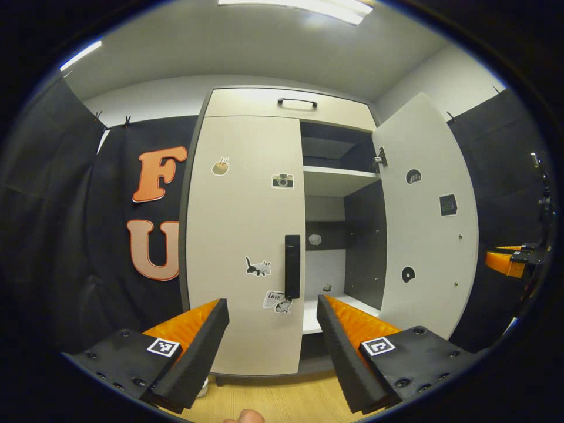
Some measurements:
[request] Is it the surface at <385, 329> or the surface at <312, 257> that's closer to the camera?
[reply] The surface at <385, 329>
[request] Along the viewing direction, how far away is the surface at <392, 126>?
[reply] 42.8 centimeters
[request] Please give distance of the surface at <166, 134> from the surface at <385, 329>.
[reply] 114.9 centimeters
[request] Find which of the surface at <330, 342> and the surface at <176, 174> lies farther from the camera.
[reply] The surface at <176, 174>
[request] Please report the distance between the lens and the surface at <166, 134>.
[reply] 80.7 centimeters
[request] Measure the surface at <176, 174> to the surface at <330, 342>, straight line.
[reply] 93.0 centimeters
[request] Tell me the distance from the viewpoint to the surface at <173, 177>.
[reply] 77.9 centimeters
